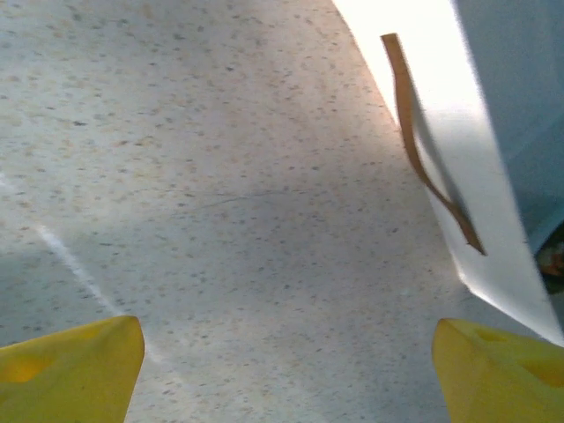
distance the surface at (x=302, y=250) and the surface at (x=236, y=367)
Answer: ~11.2 centimeters
I'd like the distance from the camera to the surface at (x=205, y=294).
Answer: ~25.7 centimeters
The surface at (x=345, y=104) is how far from the camera?
Answer: ~25.4 centimeters
Tell me the distance from the viewpoint to the surface at (x=236, y=367).
Answer: ~28.1 centimeters
